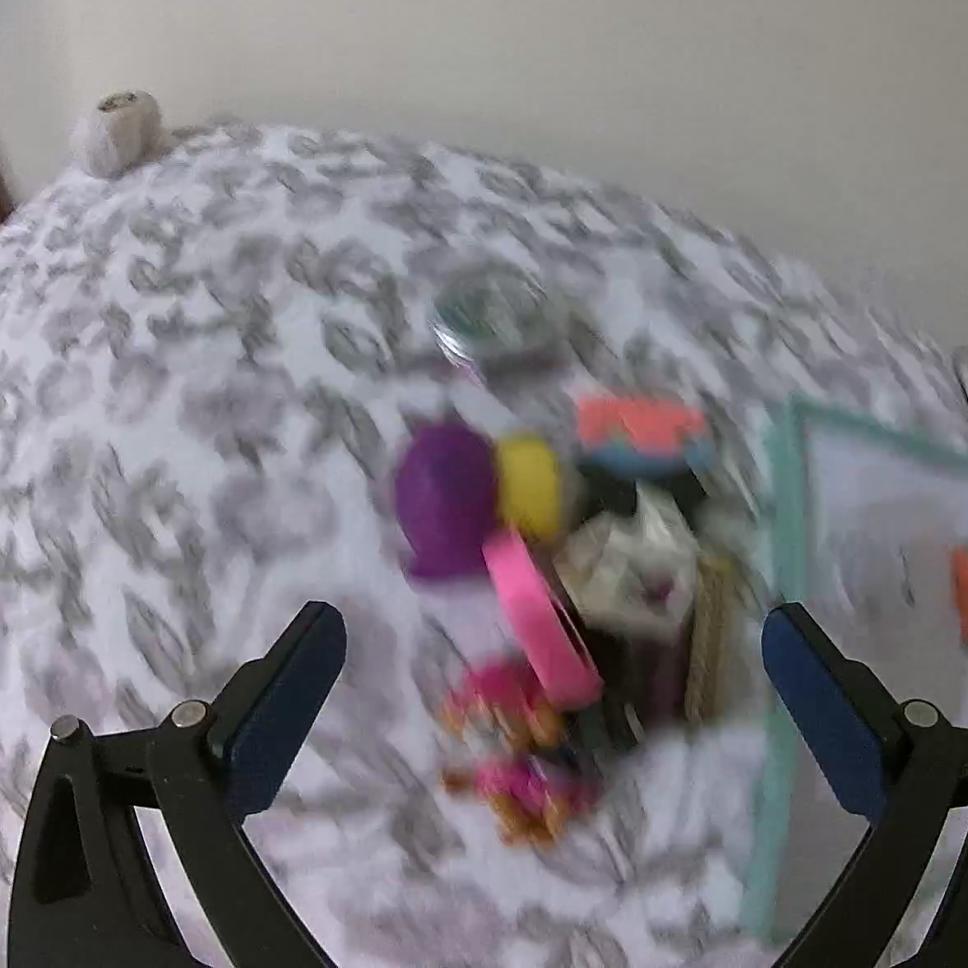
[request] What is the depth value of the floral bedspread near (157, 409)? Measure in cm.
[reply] around 22.8 cm
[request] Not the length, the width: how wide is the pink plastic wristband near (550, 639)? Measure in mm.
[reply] around 18 mm
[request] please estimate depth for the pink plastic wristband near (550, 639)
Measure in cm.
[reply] around 16.1 cm
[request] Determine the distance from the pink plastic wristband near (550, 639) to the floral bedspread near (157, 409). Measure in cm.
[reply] around 25.5 cm
